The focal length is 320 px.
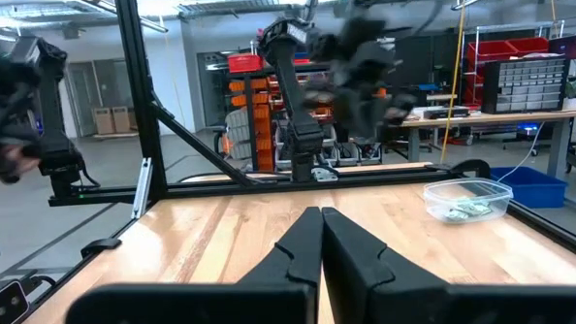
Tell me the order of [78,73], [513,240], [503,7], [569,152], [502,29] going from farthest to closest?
[78,73]
[503,7]
[502,29]
[569,152]
[513,240]

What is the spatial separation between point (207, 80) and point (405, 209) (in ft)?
15.981

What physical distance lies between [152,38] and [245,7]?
59.93 inches

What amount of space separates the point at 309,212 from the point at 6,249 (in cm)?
337.8

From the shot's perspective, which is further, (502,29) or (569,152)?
(502,29)

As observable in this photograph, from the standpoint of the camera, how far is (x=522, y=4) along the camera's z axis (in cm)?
451.5

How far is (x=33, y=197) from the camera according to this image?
3.801m

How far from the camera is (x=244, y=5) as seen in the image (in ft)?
15.796

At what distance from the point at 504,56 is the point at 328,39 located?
388.5 cm

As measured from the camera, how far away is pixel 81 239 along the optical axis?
2629 mm

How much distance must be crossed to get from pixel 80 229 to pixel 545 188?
390.1 cm

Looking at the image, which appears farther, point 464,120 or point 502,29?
point 502,29

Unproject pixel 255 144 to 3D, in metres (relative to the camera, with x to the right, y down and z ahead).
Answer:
(-0.289, -0.158, 2.792)

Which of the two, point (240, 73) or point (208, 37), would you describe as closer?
point (240, 73)

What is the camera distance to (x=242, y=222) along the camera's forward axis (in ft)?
1.996

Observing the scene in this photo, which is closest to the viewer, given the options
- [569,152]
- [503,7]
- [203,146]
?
[203,146]

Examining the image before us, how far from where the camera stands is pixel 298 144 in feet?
2.406

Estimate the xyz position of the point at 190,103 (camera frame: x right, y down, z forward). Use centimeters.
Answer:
(-155.9, -93.5, 502.1)

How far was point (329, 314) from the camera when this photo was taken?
34.8 centimetres

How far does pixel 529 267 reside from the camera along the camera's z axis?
15.90 inches

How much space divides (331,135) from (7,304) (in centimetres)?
206.5

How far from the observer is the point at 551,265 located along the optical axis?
0.402 metres

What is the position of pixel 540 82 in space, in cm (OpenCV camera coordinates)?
(180.1, -56.3, 221.8)
